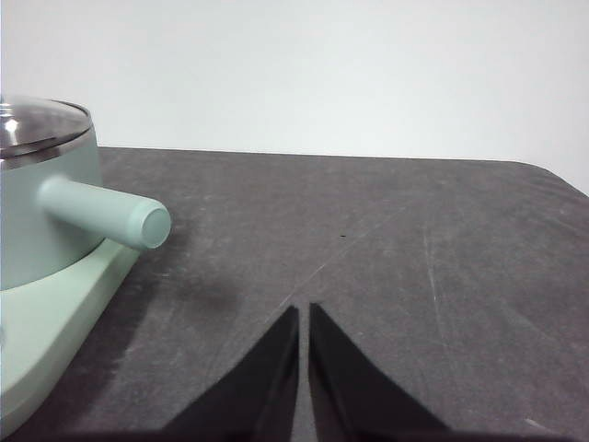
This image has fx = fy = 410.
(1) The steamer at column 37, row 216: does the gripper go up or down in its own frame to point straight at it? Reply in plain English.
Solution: In the gripper's frame, the vertical direction toward the steamer at column 37, row 216 is down.
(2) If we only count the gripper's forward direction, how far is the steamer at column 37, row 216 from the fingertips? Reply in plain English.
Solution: Along where the gripper points, the separation between its tips and the steamer at column 37, row 216 is 144mm.
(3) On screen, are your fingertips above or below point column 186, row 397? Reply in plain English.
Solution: The fingertips appear above point column 186, row 397 in the 2D image.
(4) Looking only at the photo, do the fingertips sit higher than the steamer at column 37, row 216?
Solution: No.
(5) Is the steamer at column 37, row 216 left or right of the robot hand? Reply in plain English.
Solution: With respect to the fingers, the steamer at column 37, row 216 is located on the left.
